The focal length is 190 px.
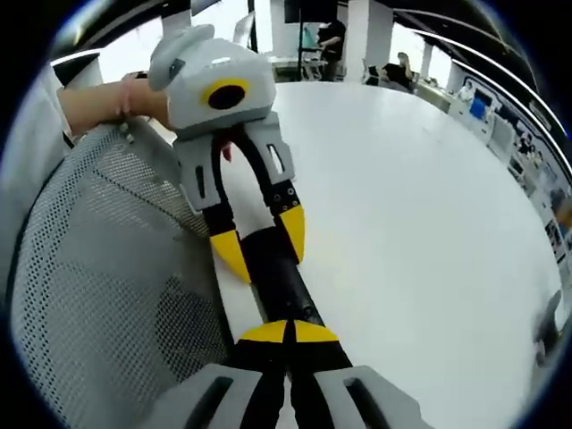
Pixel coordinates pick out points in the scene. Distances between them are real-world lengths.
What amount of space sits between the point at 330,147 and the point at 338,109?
21.1 cm

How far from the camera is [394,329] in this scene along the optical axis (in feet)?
0.422

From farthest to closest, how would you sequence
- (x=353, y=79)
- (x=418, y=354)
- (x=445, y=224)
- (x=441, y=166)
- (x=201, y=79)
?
(x=353, y=79), (x=441, y=166), (x=445, y=224), (x=418, y=354), (x=201, y=79)

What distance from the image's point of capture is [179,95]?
70 millimetres

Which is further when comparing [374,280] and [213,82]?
[374,280]

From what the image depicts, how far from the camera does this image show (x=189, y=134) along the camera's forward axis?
0.352 ft

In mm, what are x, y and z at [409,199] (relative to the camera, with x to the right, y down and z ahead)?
(165, -39, 213)

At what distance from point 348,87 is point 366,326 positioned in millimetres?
808

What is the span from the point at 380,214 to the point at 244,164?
19.3 cm

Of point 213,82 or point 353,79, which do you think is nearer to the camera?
point 213,82

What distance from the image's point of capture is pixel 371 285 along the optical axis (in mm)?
154

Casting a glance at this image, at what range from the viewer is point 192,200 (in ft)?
0.417

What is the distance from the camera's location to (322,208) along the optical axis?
0.671ft

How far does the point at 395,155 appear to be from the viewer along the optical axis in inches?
10.74

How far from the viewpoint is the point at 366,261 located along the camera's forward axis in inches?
6.60

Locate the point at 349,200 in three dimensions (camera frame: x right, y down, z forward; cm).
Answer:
(7.4, -3.3, 21.1)

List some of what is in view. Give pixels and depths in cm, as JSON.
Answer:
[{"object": "remote control", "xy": [279, 268], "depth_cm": 14.7}]

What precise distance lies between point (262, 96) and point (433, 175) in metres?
0.313
